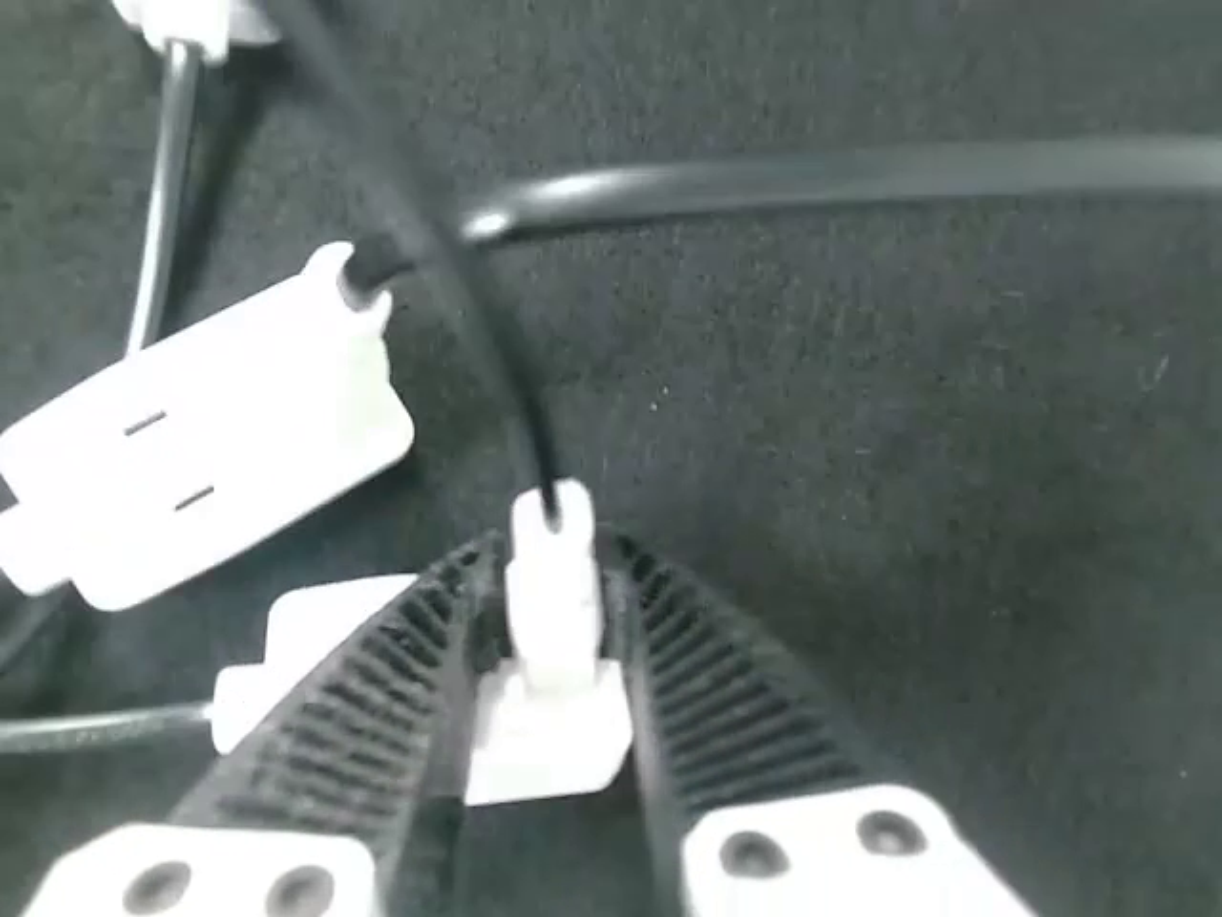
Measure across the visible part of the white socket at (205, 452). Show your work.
Physical size ≈ 3.0 cm
Edge pixels: (148, 348), (256, 542)
Size in the image = √((256 − 148)² + (542 − 348)²) = 222 px
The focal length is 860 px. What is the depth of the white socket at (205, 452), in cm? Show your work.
Depth = focal length × physical size / size in the image = 860 × 3.0 / 222 = 11.6 cm
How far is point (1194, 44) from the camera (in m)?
0.18
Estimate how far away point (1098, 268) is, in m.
0.17
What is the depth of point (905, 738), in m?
0.15
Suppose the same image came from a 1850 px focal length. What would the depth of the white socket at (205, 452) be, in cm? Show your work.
Depth = focal length × physical size / size in the image = 1850 × 3.0 / 222 = 25.0 cm
